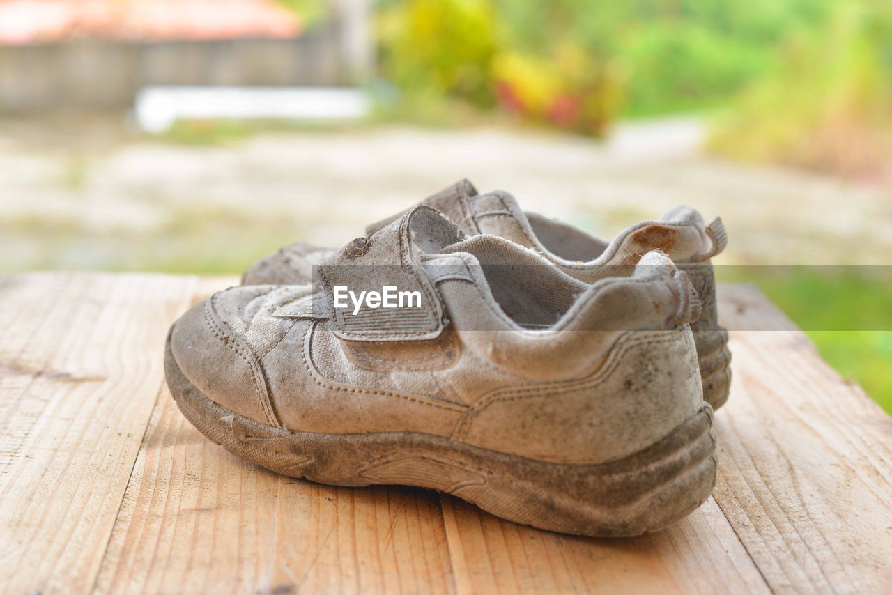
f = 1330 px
Say the depth of the heel pull tab at (685, 301). Roughly is fine.
44 cm

Could you tell me how far apart the heel pull tab at (685, 301) and the shoe sole at (481, 471) really are? Roughly is fine.
9 cm

Need depth of the shoe sole at (481, 471) from the camera. Roughly is fine.
46 cm

Could you figure out which of the spot at pixel (760, 476) and the spot at pixel (610, 376) is farther away?
the spot at pixel (760, 476)

Depth reading at the spot at pixel (501, 404)? Roughly is fine.
45 cm

